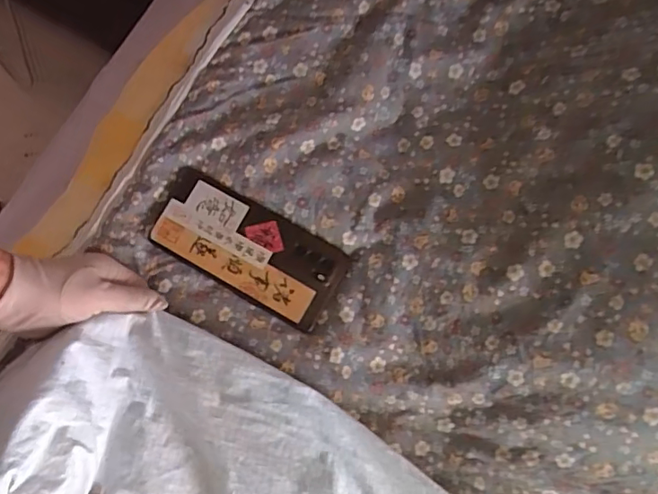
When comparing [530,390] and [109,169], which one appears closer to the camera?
[530,390]

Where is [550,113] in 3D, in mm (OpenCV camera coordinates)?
(177, -108, 497)

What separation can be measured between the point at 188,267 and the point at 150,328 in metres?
0.06

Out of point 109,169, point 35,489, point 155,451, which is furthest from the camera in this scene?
point 109,169

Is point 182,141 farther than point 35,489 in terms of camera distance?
Yes

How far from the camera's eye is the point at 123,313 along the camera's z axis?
1.510 ft

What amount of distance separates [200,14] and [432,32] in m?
0.22

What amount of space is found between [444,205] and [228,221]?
18.4cm

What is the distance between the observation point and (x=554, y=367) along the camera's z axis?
1.483 ft

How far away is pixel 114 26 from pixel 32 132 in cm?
32.1

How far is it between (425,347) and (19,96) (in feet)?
3.29

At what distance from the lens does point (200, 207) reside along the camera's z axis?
19.78 inches

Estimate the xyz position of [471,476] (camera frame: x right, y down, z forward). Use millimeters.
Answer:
(112, 183, 478)

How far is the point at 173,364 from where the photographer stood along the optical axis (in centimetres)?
45.7

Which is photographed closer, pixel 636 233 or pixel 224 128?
pixel 636 233

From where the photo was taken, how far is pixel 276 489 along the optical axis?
43.0cm

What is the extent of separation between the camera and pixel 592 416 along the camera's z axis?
1.469 ft

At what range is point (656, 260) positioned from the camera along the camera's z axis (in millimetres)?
445

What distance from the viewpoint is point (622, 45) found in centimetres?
49.1

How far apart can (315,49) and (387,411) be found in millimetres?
323

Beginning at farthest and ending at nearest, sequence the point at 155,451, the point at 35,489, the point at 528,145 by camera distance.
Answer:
1. the point at 528,145
2. the point at 155,451
3. the point at 35,489

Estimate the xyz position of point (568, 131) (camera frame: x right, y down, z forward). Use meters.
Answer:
(0.187, -0.091, 0.487)

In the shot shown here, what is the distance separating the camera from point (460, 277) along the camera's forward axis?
18.78 inches
